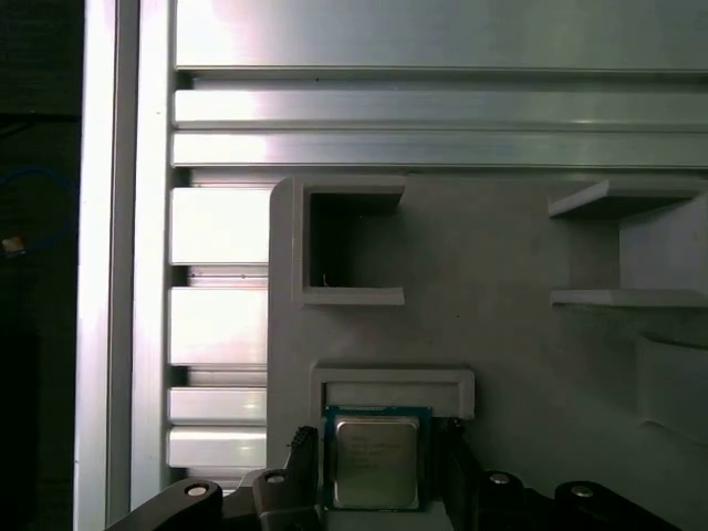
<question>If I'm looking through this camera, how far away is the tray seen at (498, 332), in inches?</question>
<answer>6.6in</answer>
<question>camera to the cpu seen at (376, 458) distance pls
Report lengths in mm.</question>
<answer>152mm</answer>
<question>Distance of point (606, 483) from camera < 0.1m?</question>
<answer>No</answer>
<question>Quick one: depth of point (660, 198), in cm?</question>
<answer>13.5cm</answer>
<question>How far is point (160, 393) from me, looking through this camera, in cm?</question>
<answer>17.4cm</answer>
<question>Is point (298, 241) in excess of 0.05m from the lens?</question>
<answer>Yes</answer>
